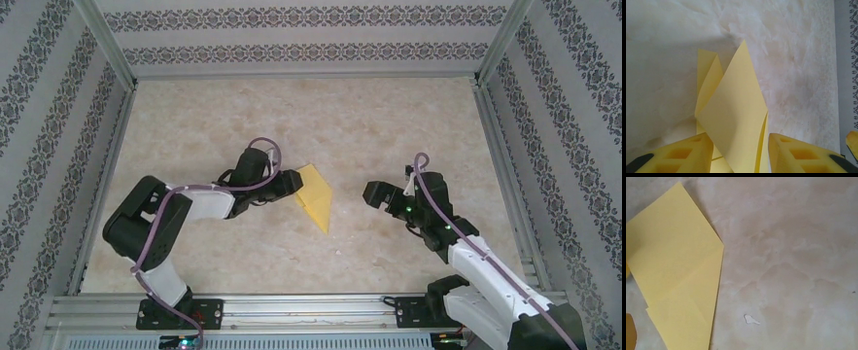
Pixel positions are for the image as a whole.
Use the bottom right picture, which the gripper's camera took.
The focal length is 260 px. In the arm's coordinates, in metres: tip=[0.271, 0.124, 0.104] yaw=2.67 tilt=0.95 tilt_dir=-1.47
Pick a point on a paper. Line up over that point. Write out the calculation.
Paper: pixel (679, 273)
Going straight down, the gripper lands at: (851, 318)
Gap right in the picture ≈ -0.163 m
Gap up in the picture ≈ 0.042 m
Picture right, in the arm's axes = (cos(yaw), sin(yaw)) = (cos(2.67), sin(2.67)) = (-0.891, 0.454)
Picture up, in the arm's axes = (-sin(yaw), cos(yaw)) = (-0.454, -0.891)
Move = gap right × picture right + gap up × picture up = -0.163 × (-0.891, 0.454) + 0.042 × (-0.454, -0.891) = (0.126, -0.111) m
New position = tip + move = (0.271, 0.124) + (0.126, -0.111) = (0.397, 0.013) m
Length of the move = √(0.126² + (-0.111)²) = 0.168 m
Lined up before moving (within 0.02 m)? 0.168 ≥ 0.02, so no
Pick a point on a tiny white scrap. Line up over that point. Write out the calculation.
Tiny white scrap: pixel (752, 319)
Going straight down, the gripper lands at: (851, 318)
Gap right in the picture ≈ -0.080 m
Gap up in the picture ≈ -0.002 m
Picture right, in the arm's axes = (cos(yaw), sin(yaw)) = (cos(2.67), sin(2.67)) = (-0.891, 0.454)
Picture up, in the arm's axes = (-sin(yaw), cos(yaw)) = (-0.454, -0.891)
Move = gap right × picture right + gap up × picture up = -0.080 × (-0.891, 0.454) + (-0.002) × (-0.454, -0.891) = (0.072, -0.035) m
New position = tip + move = (0.271, 0.124) + (0.072, -0.035) = (0.343, 0.089) m
Length of the move = √(0.072² + (-0.035)²) = 0.080 m
Lined up before moving (within 0.02 m)? 0.080 ≥ 0.02, so no
